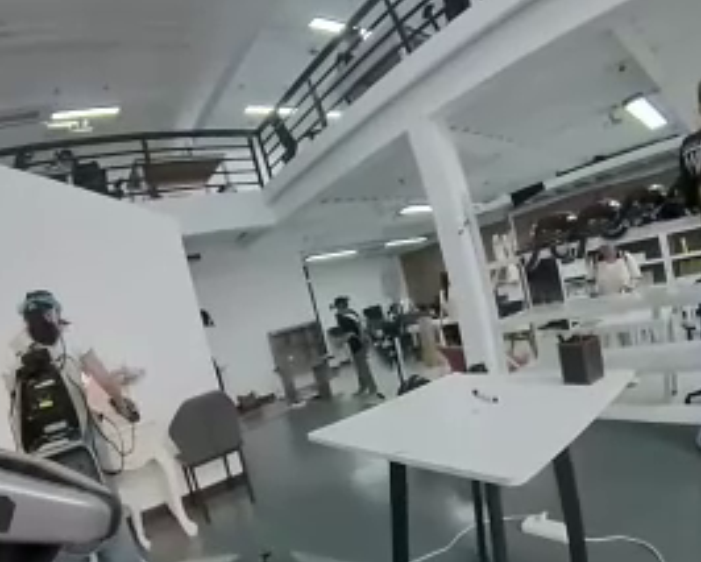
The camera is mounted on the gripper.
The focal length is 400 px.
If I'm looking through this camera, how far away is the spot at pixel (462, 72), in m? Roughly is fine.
2.8 metres
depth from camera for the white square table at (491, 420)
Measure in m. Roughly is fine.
0.9 metres
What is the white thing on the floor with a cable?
A power strip
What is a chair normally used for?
It is used for sitting on.
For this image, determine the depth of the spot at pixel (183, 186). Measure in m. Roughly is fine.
4.7 metres
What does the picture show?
A tilted view of a large indoor workspace with white tables, a grey chair, shelves, a railed upper level and several people, one wearing a backpack-like device.
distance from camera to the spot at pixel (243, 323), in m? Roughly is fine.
5.1 metres
